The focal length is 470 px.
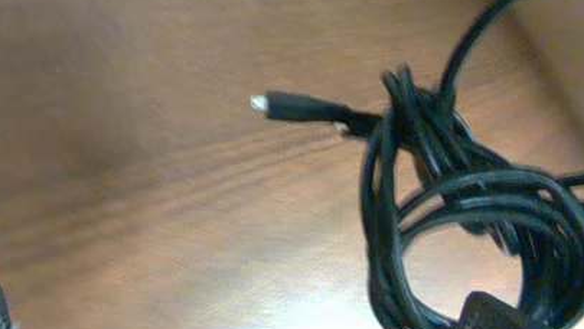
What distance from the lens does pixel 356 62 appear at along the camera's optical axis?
48.0 centimetres

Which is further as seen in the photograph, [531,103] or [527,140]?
[531,103]

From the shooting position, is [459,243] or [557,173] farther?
[557,173]

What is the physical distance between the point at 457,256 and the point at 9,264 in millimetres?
381

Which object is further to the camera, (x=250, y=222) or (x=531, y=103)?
(x=531, y=103)

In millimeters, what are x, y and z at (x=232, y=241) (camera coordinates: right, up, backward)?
(-40, -52, -314)

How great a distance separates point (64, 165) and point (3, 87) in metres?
0.06

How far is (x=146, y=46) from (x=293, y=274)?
0.20m

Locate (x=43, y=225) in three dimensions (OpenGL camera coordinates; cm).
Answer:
(-13.6, -3.4, -24.4)

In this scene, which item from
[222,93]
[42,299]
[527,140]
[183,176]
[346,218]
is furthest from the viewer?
[527,140]

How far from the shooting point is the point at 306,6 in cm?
46.6

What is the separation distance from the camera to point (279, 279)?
0.33 meters

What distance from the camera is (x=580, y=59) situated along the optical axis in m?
0.79

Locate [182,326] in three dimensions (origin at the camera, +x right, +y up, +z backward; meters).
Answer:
(-0.064, -0.095, -0.271)

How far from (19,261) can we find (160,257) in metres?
0.08

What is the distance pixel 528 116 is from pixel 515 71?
0.08 metres

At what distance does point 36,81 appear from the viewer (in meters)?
0.27

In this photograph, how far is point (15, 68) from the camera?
0.26 m

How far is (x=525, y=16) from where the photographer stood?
0.81 m

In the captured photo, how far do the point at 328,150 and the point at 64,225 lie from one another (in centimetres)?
22.5

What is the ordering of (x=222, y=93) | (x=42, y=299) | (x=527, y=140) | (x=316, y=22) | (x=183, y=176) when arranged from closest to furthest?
(x=42, y=299), (x=183, y=176), (x=222, y=93), (x=316, y=22), (x=527, y=140)

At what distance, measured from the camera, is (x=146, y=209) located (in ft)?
0.93

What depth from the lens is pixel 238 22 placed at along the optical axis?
0.40 metres
